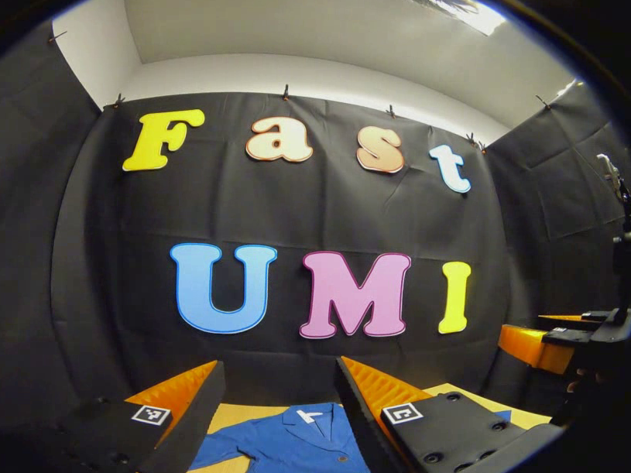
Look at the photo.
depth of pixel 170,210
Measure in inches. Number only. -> 28.1
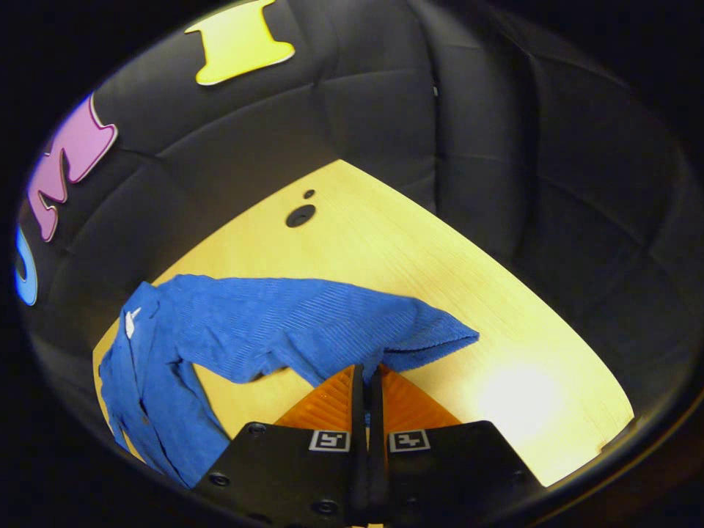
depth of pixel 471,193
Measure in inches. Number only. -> 21.9
